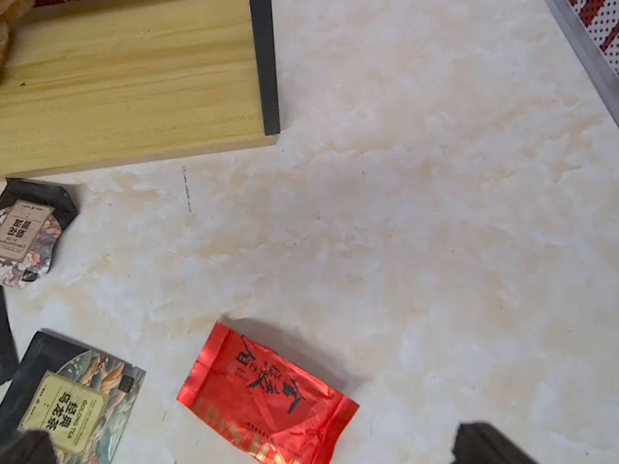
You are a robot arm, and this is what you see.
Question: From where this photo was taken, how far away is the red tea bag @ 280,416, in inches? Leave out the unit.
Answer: 10.3

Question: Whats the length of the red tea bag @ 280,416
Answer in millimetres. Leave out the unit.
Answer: 101

